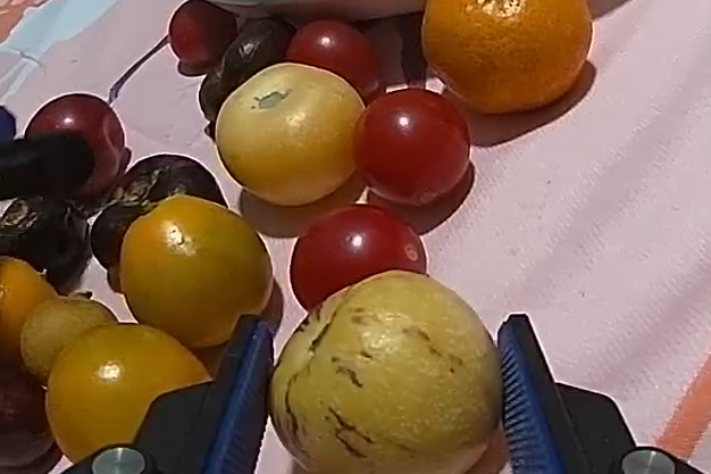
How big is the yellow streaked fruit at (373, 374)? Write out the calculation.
Actual size ~ 3.7 cm
Edges: (310, 310), (469, 470)
Size in the image = sqrt((469 - 310)**2 + (470 - 310)**2) = 226 px
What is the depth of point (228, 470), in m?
0.08
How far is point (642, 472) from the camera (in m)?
0.07
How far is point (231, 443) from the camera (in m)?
0.08
